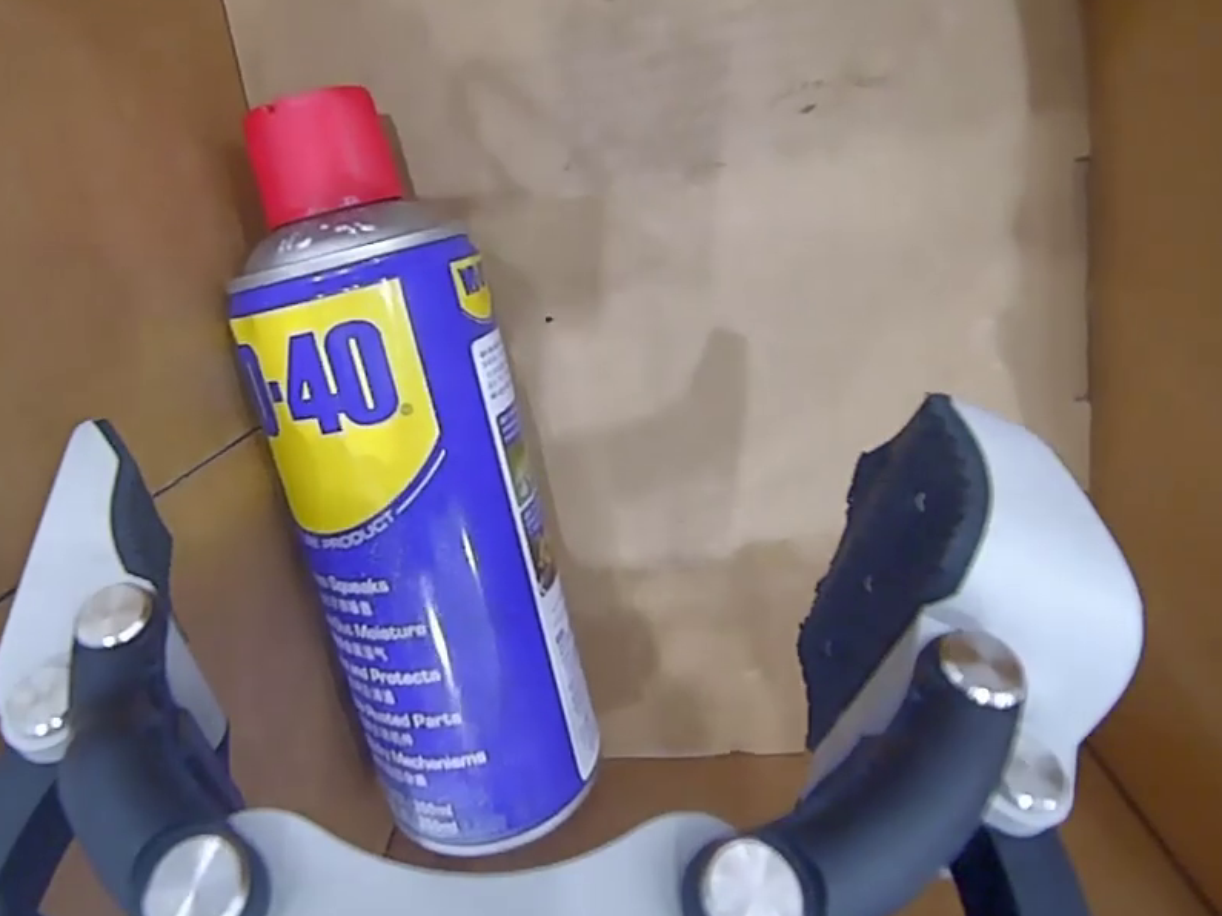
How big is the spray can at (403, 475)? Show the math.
Physical size ≈ 18.8 cm
Endpoints: (303, 94), (502, 851)
Apparent size = √((502 − 303)² + (851 − 94)²) = 783 px
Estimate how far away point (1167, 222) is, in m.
0.149
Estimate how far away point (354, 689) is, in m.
0.187
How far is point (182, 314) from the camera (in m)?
0.165
